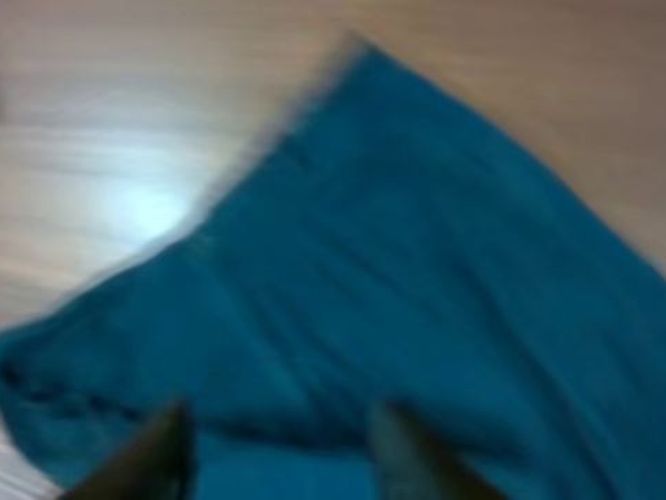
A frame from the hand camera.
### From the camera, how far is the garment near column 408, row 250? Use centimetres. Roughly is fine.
approximately 33 centimetres

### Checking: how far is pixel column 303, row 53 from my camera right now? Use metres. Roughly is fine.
approximately 0.37 metres

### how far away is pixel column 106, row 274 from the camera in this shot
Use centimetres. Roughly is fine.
approximately 37 centimetres

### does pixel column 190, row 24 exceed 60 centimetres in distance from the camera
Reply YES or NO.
NO

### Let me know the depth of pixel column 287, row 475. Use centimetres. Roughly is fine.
approximately 32 centimetres

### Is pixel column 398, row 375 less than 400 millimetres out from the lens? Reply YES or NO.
YES

